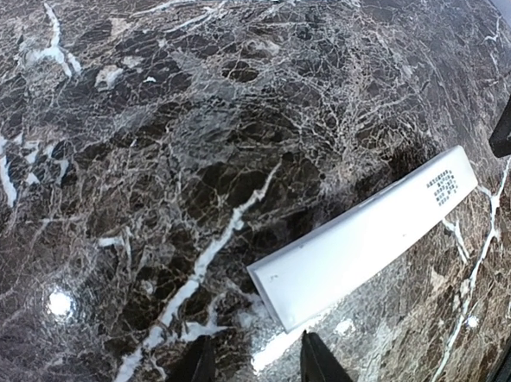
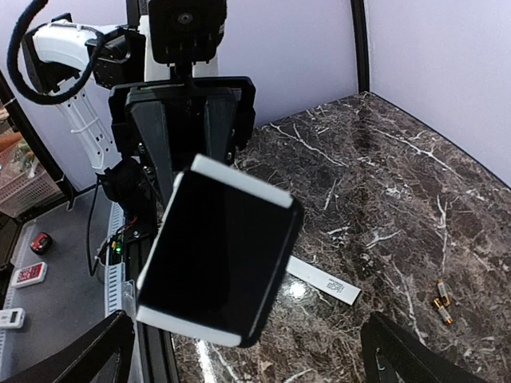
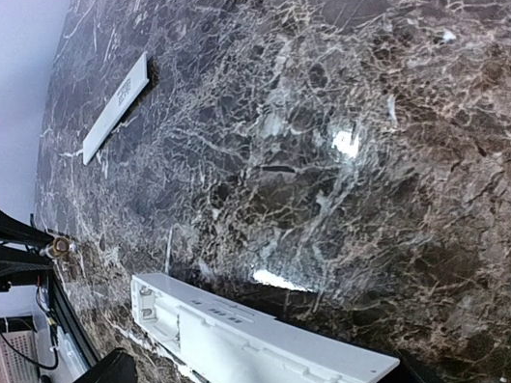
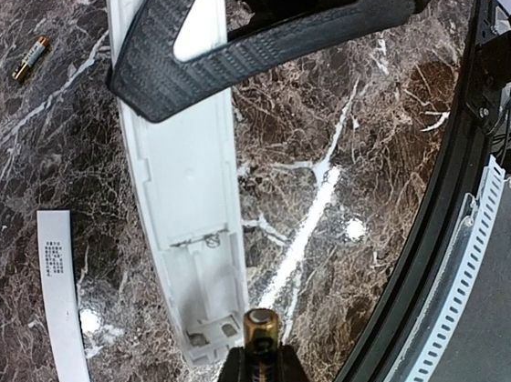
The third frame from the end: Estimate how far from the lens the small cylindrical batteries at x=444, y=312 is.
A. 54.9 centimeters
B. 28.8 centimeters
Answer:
B.
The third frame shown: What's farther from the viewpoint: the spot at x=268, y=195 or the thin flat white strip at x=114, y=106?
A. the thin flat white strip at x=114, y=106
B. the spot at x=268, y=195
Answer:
A.
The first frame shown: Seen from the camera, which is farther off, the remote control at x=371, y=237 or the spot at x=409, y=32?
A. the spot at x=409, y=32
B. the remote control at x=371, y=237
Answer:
A.
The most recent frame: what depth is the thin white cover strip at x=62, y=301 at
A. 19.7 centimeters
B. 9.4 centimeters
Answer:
A.
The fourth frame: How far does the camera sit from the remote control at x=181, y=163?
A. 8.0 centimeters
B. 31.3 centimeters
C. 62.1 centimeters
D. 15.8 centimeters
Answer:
A.
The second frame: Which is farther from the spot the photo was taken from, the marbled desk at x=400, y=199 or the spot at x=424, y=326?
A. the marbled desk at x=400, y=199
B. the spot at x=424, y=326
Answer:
A.
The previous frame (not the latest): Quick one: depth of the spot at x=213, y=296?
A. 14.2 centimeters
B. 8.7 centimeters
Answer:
A.
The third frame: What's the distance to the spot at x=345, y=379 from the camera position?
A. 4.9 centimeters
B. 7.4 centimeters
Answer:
B.
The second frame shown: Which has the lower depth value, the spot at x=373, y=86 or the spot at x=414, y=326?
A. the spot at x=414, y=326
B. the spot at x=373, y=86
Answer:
A.
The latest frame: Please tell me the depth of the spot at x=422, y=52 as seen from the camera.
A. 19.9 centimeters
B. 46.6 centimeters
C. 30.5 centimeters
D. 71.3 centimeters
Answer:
C.
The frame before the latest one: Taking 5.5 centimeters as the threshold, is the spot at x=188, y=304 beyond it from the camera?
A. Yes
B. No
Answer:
A.
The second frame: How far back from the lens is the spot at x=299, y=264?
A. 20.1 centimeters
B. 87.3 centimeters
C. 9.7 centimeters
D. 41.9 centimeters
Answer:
D.
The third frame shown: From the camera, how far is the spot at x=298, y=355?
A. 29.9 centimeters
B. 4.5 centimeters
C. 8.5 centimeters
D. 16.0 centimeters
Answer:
C.
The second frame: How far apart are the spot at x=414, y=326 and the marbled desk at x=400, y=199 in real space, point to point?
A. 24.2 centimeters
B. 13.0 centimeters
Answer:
A.
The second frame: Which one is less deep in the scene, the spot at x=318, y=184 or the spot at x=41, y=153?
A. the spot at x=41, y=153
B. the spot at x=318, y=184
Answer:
B.
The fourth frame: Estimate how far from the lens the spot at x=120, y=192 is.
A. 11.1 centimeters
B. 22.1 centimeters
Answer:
B.
